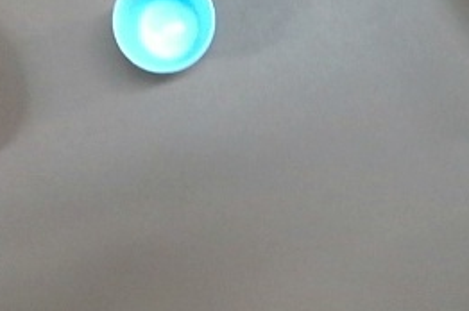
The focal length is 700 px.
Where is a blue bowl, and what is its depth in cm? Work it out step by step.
Location: (163, 9)
Edge pixels: (113, 20), (213, 20)
Size in the image = 213 - 113 = 100 px
True size ≈ 8.2 cm
Depth = focal length * true size / size in the image = 700 * 8.2 / 100 = 57.4 cm
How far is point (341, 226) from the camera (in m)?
0.606
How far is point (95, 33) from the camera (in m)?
0.608
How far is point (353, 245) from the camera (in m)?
0.607
